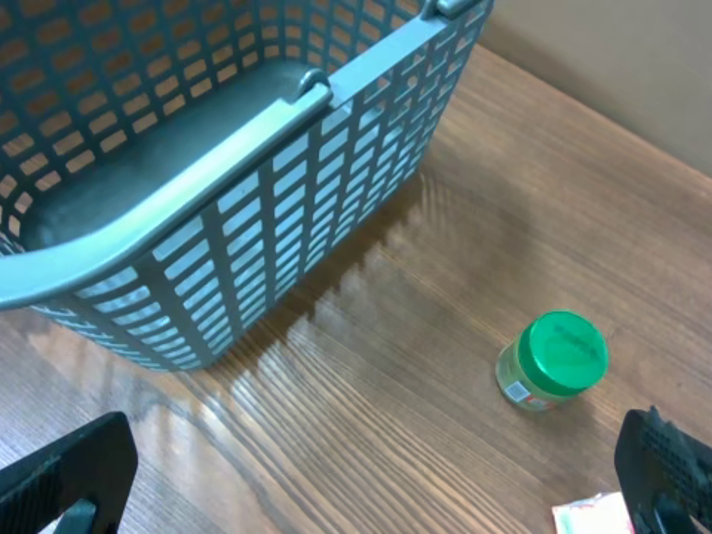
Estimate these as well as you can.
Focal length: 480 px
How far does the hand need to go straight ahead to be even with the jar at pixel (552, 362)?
9.2 in
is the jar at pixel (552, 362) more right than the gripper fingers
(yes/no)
yes
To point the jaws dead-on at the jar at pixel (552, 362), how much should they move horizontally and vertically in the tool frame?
right by 5.3 in, down by 6.2 in
